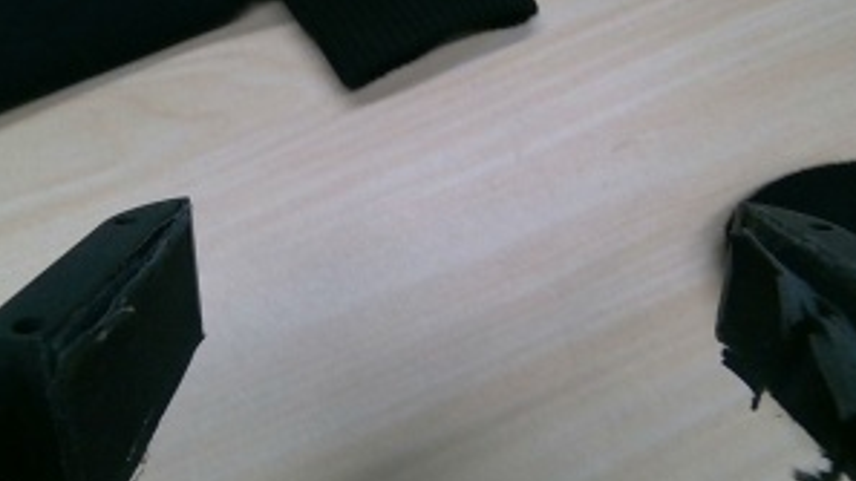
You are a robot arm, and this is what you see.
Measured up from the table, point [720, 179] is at 0.000 metres.
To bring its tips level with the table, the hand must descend 0.048 metres.
